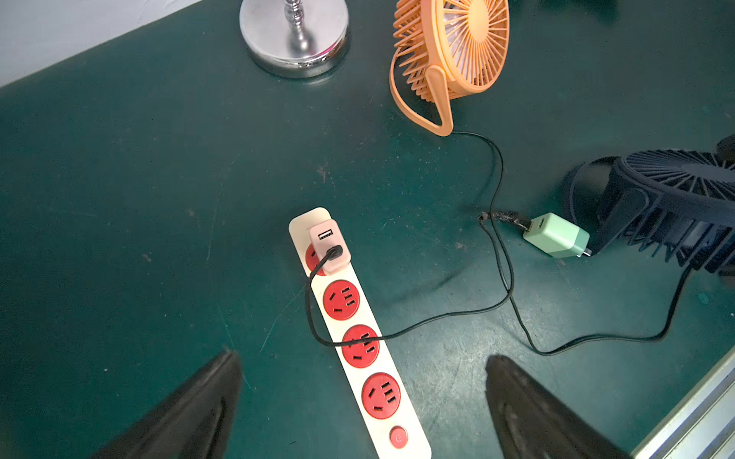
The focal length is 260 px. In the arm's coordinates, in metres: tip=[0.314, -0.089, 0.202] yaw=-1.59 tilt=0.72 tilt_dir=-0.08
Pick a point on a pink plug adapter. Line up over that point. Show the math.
Pink plug adapter: at (325, 235)
Spot straight below the gripper: (355, 322)
Gap right in the image: about -0.027 m
Gap up in the image: about 0.070 m
Image right, in the arm's axes = (cos(yaw), sin(yaw)) = (cos(-1.59), sin(-1.59)) = (-0.019, -1.000)
Image up, in the arm's axes = (-sin(yaw), cos(yaw)) = (1.000, -0.019)
Move = gap right * image right + gap up * image up = -0.027 * (-0.019, -1.000) + 0.070 * (1.000, -0.019) = (0.071, 0.026) m
Goal = tip + move = (0.314, -0.089) + (0.071, 0.026) = (0.385, -0.063) m
Distance to move = sqrt(0.071^2 + 0.026^2) = 0.076 m
Already lined up (within 0.02 m)? 0.076 >= 0.02, so no
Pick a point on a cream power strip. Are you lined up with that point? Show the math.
Cream power strip: at (379, 389)
Spot straight below the gripper: (355, 322)
Gap right in the image: about 0.022 m
Gap up in the image: about -0.055 m
Image right, in the arm's axes = (cos(yaw), sin(yaw)) = (cos(-1.59), sin(-1.59)) = (-0.019, -1.000)
Image up, in the arm's axes = (-sin(yaw), cos(yaw)) = (1.000, -0.019)
Move = gap right * image right + gap up * image up = 0.022 * (-0.019, -1.000) + (-0.055) * (1.000, -0.019) = (-0.055, -0.021) m
Goal = tip + move = (0.314, -0.089) + (-0.055, -0.021) = (0.259, -0.110) m
Distance to move = sqrt((-0.055)^2 + (-0.021)^2) = 0.059 m
Lined up (within 0.02 m)? 0.059 >= 0.02, so no
